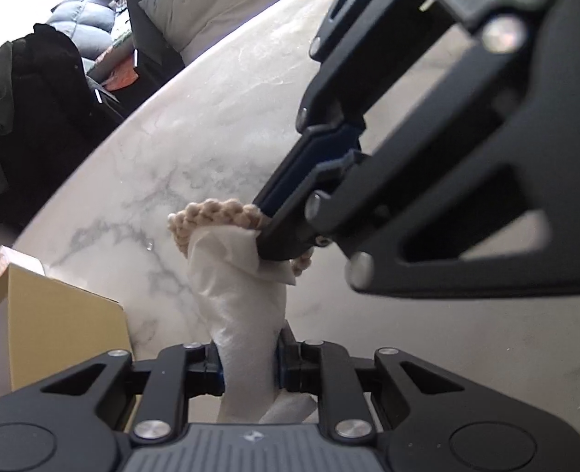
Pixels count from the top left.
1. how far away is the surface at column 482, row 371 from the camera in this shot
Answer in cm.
Looks like 15.4 centimetres.
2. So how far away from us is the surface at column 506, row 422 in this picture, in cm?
About 5.4 centimetres from the camera.
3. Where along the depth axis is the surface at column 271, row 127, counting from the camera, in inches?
Roughly 11.2 inches.
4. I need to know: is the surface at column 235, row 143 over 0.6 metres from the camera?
No.
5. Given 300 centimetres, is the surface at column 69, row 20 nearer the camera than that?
Yes.
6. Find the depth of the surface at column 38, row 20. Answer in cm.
The depth is 161.6 centimetres.
